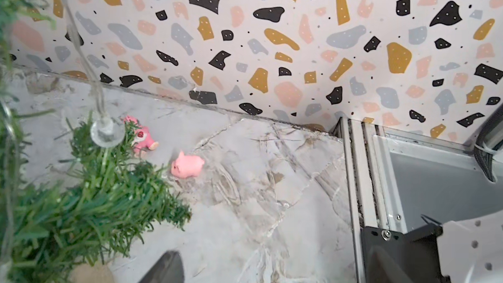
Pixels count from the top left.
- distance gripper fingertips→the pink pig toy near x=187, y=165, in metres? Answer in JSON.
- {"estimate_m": 0.351}
